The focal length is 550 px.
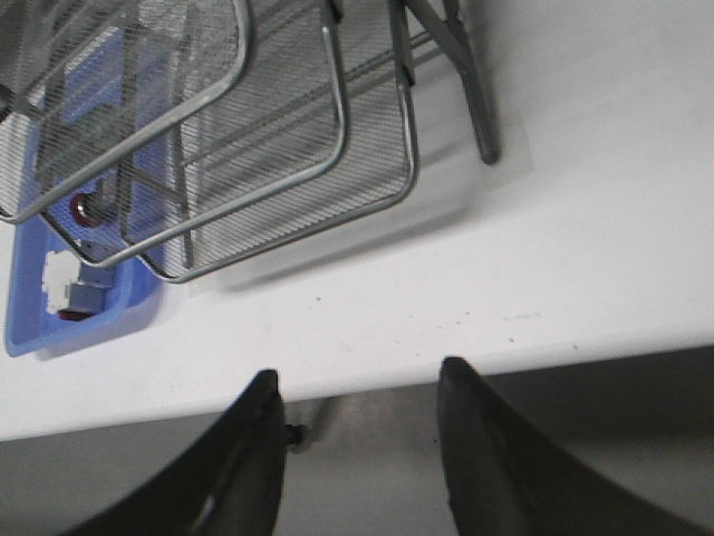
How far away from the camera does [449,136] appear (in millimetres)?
346

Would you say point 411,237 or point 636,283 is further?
point 411,237

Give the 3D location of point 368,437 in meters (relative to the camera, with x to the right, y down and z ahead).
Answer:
(0.036, 0.423, 1.281)

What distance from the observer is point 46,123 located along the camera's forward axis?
341mm

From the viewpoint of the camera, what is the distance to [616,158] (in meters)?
0.280

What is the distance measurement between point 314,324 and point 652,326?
0.209m

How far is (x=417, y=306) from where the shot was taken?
33.3 centimetres

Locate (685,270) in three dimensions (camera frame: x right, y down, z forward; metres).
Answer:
(0.150, 0.007, 0.251)

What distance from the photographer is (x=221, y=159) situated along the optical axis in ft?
1.558

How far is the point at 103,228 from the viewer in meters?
0.390

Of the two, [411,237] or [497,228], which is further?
[411,237]

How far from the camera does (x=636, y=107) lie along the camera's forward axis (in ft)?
0.917

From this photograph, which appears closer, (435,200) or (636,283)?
(636,283)

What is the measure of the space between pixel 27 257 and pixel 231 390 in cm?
37.4

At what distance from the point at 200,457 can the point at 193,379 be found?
0.390 metres

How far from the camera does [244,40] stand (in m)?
0.212

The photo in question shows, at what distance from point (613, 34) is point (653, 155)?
0.245ft

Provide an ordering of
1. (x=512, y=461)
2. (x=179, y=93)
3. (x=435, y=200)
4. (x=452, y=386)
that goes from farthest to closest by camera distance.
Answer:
(x=435, y=200) → (x=179, y=93) → (x=452, y=386) → (x=512, y=461)

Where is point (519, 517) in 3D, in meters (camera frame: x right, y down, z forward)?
(0.020, 0.031, 0.065)

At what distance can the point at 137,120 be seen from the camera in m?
0.270

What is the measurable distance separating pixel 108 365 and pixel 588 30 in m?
0.477

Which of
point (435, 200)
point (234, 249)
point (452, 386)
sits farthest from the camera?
point (234, 249)

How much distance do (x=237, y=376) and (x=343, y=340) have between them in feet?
0.346
